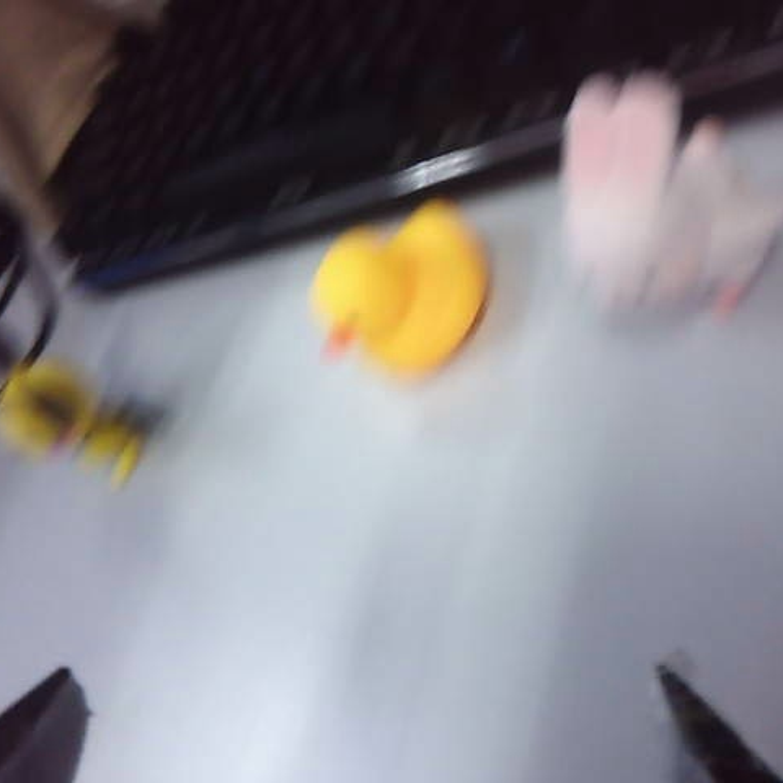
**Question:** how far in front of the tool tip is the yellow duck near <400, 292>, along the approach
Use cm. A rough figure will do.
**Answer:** 13 cm

